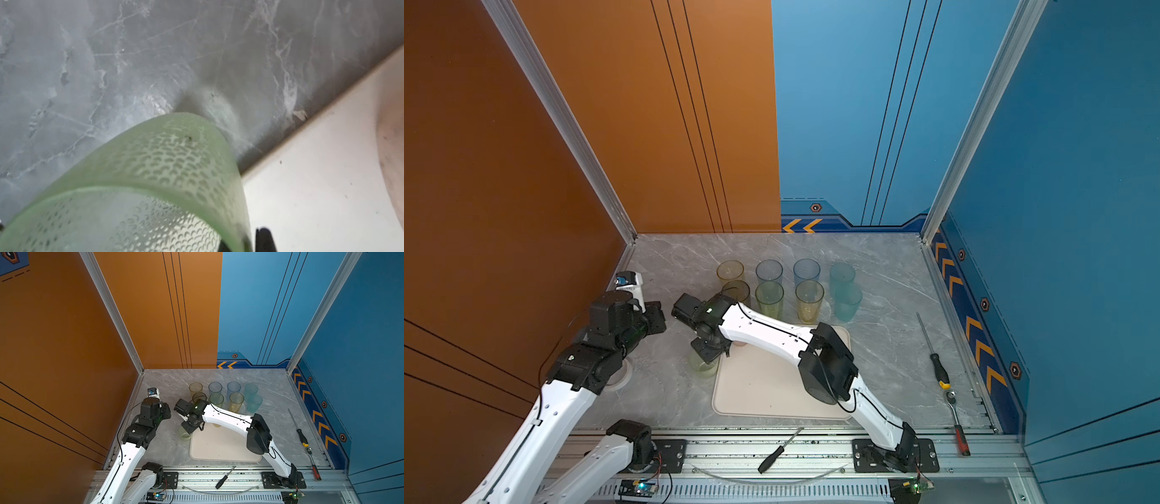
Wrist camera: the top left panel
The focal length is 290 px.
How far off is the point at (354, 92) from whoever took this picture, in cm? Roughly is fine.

Its depth is about 14cm.

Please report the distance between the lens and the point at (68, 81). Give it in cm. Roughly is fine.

19cm, roughly.

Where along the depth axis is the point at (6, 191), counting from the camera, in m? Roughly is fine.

Roughly 0.22m.

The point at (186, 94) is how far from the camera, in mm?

Somewhere near 174mm.

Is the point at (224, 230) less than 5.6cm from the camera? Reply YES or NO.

NO.

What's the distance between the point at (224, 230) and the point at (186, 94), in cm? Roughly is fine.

My estimate is 10cm.

